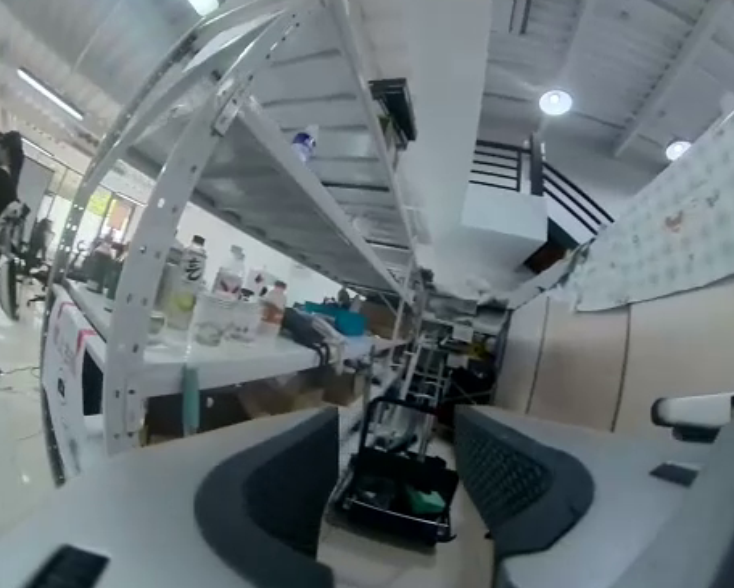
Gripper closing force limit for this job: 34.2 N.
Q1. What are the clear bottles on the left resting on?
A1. A white metal shelf.

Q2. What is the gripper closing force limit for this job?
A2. The gripper closing force limit is 34.2 N.

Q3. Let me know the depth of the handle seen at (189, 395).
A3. Roughly 0.31 m

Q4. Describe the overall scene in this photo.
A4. The view is a wide, distorted look down a narrow aisle in an indoor workspace, with a tall white metal shelving unit on the left and light-coloured panels on the right. Bottles and assorted items sit on the shelf, and a black cart stands on the floor in the aisle. Gripper parts frame the bottom of the view, and round ceiling lights and a dark railing are visible above.

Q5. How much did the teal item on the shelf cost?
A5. Can't tell from the photo.

